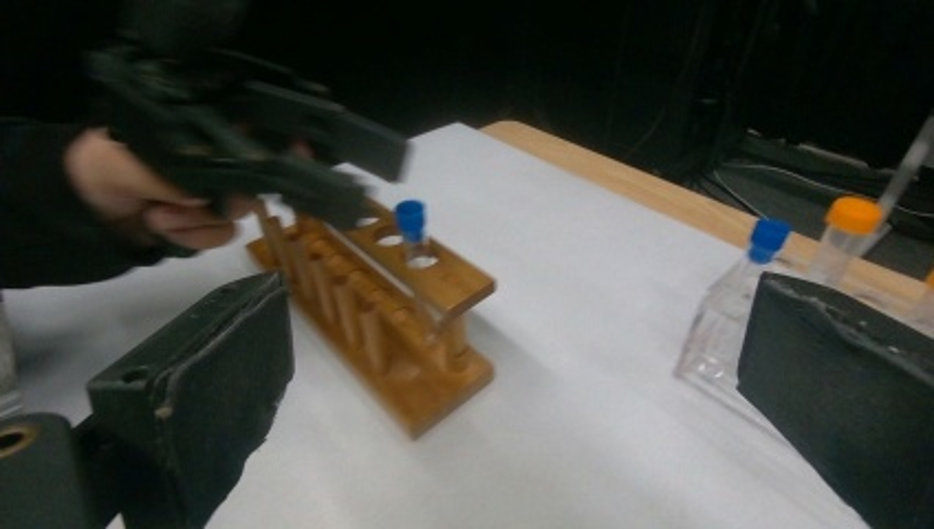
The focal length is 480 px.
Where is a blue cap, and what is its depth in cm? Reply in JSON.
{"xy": [769, 232], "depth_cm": 24.0}
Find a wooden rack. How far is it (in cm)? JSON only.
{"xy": [397, 303], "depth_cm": 35.2}
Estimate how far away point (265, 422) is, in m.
0.081
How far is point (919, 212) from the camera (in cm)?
152.6
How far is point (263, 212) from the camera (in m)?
0.357
